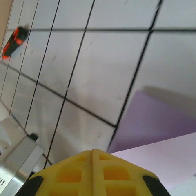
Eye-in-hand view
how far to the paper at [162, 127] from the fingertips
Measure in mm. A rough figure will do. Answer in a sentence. The fingertips are 73mm from the paper at [162, 127].
